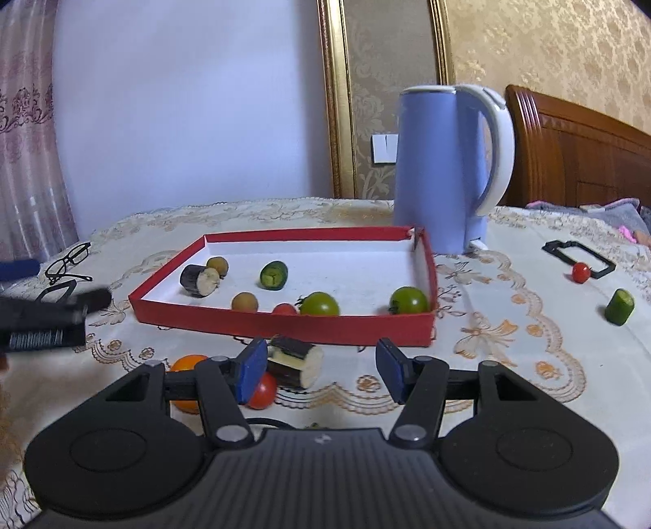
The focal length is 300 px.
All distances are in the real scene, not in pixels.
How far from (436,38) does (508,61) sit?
0.31 metres

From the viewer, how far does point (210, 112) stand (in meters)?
0.92

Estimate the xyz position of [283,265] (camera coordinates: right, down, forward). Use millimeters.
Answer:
(-43, -6, 346)

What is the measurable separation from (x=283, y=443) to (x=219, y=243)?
42.9 cm

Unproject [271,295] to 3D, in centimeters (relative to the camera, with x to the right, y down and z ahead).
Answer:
(-5.6, 2.7, 33.5)

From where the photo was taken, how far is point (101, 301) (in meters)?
0.17

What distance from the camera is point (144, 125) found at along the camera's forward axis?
927mm

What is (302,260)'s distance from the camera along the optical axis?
1.327ft

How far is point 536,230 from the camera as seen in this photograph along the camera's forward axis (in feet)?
1.50

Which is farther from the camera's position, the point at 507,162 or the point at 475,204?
the point at 475,204

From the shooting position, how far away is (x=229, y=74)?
0.86 meters

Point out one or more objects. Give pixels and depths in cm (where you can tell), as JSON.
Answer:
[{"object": "blue kettle", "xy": [444, 171], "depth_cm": 35.8}, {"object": "cucumber chunk", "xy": [619, 307]}, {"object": "red cherry tomato", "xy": [263, 391]}, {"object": "eggplant chunk", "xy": [295, 362], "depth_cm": 20.3}, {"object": "tabletop", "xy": [509, 346], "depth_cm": 22.5}, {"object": "orange fruit", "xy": [187, 364]}]

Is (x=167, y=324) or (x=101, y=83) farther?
(x=101, y=83)

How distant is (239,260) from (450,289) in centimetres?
28.3

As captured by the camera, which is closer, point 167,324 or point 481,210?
point 167,324

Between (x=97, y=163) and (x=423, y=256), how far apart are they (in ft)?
4.35

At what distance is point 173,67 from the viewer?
836 mm

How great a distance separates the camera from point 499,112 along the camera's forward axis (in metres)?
0.27
